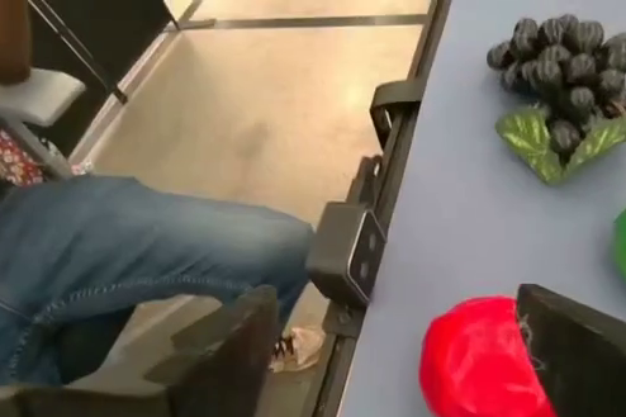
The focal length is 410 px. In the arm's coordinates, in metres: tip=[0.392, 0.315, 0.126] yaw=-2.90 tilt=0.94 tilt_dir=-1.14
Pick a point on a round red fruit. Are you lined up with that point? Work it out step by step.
Round red fruit: at (492, 378)
Spot straight below the gripper: (427, 368)
Gap right in the picture ≈ 0.025 m
Gap up in the picture ≈ -0.007 m
Picture right, in the arm's axes = (cos(yaw), sin(yaw)) = (cos(-2.90), sin(-2.90)) = (-0.971, -0.239)
Picture up, in the arm's axes = (-sin(yaw), cos(yaw)) = (0.239, -0.971)
Move = gap right * picture right + gap up * picture up = 0.025 * (-0.971, -0.239) + (-0.007) * (0.239, -0.971) = (-0.026, 0.001) m
Goal = tip + move = (0.392, 0.315) + (-0.026, 0.001) = (0.366, 0.316) m
Distance to move = sqrt((-0.026)^2 + 0.001^2) = 0.026 m
Lined up (within 0.02 m)? 0.026 >= 0.02, so no
